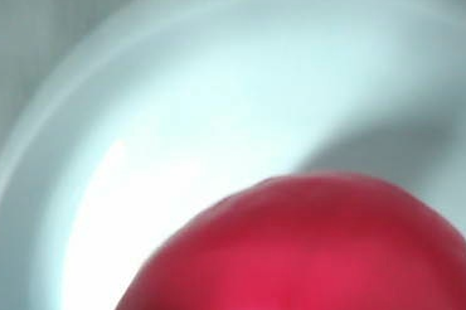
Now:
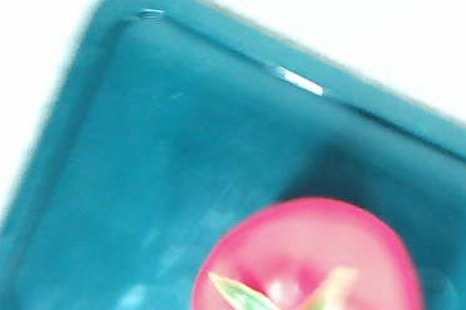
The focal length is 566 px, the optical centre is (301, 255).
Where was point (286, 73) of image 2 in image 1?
out of view
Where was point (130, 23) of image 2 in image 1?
out of view
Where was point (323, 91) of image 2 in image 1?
out of view
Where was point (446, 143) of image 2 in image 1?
out of view
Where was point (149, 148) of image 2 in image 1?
out of view
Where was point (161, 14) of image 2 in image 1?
out of view
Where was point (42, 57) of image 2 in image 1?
out of view
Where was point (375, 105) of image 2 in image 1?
out of view
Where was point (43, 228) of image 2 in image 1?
out of view
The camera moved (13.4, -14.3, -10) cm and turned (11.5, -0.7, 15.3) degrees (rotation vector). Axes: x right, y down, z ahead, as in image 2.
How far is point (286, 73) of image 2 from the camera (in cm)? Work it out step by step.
Same point in image 1: out of view, so can't triangulate
Depth by eye: about 22.9 cm
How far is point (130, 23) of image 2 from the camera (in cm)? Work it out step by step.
Same point in image 1: out of view, so can't triangulate
Depth by eye: about 23.2 cm
